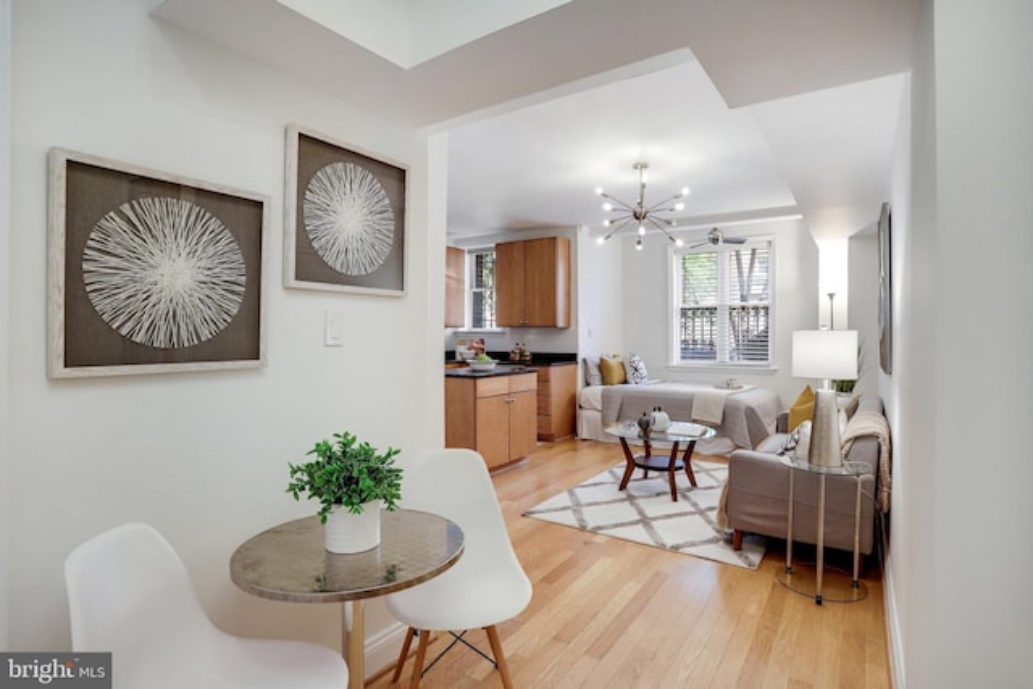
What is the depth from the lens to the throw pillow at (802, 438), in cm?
293.4
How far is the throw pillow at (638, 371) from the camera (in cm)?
668.8
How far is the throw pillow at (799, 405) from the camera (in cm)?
397.3
